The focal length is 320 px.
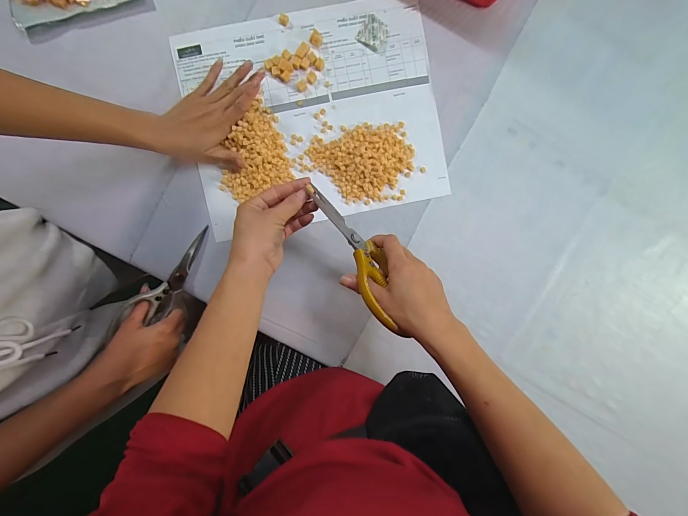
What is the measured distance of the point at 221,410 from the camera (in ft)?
0.947

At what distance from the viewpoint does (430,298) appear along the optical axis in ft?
1.054

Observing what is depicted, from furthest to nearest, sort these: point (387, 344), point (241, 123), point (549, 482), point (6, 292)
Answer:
point (387, 344) → point (241, 123) → point (6, 292) → point (549, 482)

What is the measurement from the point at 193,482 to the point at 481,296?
1.391 feet

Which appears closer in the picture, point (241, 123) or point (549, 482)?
point (549, 482)

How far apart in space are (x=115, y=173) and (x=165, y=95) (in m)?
0.135

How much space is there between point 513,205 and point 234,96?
0.427 metres

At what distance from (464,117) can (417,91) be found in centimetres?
7.9

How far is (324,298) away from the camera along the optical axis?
0.474 meters

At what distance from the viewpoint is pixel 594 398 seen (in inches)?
20.23

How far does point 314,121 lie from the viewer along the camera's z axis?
462 millimetres

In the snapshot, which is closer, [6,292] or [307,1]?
[6,292]

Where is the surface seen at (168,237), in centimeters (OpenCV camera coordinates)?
(-25.8, -3.0, 46.4)

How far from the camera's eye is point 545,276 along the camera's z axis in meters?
0.490

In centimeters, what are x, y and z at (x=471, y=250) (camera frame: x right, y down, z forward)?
(19.4, -1.1, 48.5)

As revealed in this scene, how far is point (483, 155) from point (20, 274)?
1.972ft

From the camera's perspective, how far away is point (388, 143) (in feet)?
1.499

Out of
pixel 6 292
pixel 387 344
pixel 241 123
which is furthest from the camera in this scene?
pixel 387 344

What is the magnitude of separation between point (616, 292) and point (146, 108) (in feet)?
2.483

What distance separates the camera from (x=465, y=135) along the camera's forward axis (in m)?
0.471

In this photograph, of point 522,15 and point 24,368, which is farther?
point 522,15

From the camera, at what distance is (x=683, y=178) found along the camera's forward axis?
1.640 ft

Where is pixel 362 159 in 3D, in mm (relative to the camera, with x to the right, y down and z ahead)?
(25, -138, 447)
